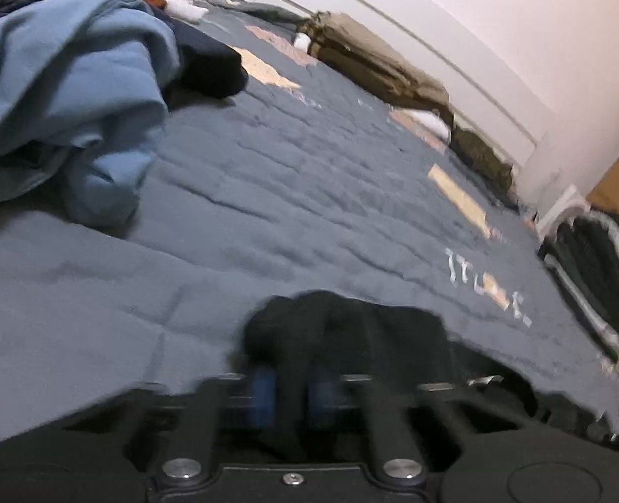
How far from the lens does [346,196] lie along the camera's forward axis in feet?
1.319

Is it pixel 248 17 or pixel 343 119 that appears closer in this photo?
pixel 343 119

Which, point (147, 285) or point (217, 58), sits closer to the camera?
point (147, 285)

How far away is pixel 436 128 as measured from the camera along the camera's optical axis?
1.366 metres

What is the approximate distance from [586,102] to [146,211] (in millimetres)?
2267

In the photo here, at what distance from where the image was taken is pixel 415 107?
1.353 meters

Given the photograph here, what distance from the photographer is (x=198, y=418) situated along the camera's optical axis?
0.248ft

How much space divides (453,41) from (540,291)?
4.235 ft

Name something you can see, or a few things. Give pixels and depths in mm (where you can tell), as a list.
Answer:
- dark blue quilted bed (283, 199): 321 mm
- black garment (347, 324)

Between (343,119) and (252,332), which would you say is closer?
(252,332)

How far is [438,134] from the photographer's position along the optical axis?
53.85 inches

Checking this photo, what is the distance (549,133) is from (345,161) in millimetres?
1798

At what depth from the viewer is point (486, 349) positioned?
34.8cm

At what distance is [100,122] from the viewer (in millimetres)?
155

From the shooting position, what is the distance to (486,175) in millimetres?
1265

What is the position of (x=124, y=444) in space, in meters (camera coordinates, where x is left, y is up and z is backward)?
(0.036, -0.038, -0.060)

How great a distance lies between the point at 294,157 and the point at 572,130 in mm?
2022

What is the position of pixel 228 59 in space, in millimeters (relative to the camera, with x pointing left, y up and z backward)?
(79, 195, -338)
